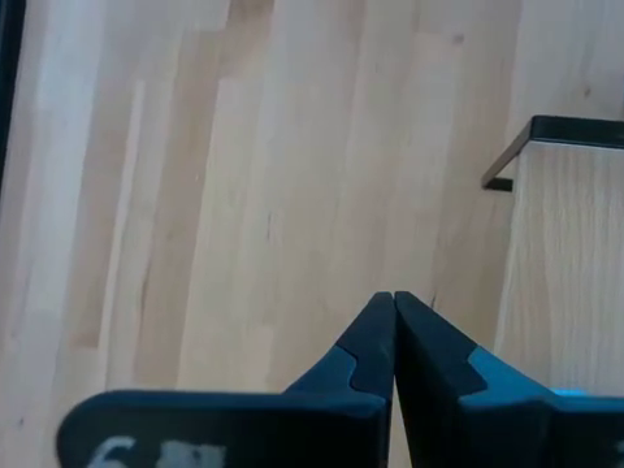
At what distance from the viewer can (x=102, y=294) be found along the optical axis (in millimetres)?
461

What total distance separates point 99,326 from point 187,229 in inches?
5.62

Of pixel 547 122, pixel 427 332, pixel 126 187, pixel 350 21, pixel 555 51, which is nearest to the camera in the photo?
pixel 427 332

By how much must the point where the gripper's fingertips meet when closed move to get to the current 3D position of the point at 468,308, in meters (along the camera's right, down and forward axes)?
(0.121, 0.047, 0.260)

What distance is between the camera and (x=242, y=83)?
0.429 m

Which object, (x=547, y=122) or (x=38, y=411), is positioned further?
(x=38, y=411)

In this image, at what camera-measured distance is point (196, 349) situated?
0.432 m

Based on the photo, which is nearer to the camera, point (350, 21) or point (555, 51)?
point (555, 51)

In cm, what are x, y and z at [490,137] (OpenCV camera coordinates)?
(16.2, -8.8, 36.8)

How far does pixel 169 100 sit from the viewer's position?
0.449 meters

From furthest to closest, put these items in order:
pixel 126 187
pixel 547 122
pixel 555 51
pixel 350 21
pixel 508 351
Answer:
pixel 126 187 > pixel 350 21 > pixel 555 51 > pixel 508 351 > pixel 547 122

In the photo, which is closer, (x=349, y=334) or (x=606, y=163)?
(x=349, y=334)

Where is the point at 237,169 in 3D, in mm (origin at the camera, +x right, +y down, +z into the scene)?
(-73, -64, 428)

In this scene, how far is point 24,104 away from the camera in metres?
0.493

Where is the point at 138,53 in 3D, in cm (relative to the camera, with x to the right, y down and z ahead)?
(-18.1, -19.0, 46.0)

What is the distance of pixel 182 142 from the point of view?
0.444 meters

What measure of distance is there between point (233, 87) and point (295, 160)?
0.100m

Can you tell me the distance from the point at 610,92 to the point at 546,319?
25.0 cm

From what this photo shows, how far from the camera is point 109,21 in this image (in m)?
0.470

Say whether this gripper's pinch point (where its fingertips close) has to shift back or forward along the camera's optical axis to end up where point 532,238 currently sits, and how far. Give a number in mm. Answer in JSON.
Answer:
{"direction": "forward", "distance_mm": 112}

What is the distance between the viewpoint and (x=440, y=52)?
38.2 centimetres

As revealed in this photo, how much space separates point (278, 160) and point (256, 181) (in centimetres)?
3.0

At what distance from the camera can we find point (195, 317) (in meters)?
0.433

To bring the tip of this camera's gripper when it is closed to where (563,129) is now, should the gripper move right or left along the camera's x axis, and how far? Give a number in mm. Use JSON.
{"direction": "right", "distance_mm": 100}

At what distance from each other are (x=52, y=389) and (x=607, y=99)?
0.619 meters

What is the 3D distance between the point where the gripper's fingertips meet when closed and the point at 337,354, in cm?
4.0

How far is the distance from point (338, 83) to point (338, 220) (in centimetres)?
13.2
